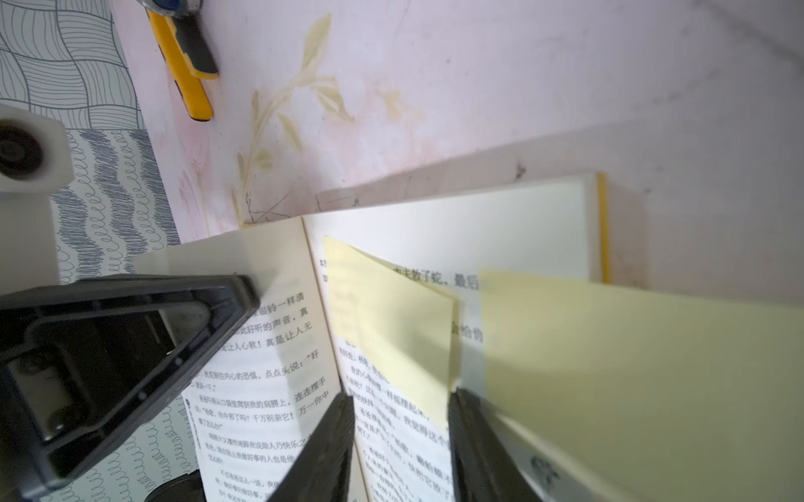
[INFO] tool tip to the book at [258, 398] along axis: 0.032 m
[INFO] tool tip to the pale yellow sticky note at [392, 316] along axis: 0.029 m
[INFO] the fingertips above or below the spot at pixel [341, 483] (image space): above
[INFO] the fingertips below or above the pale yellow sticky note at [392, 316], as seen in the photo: below
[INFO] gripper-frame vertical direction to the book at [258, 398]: down
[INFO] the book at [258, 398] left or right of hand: left
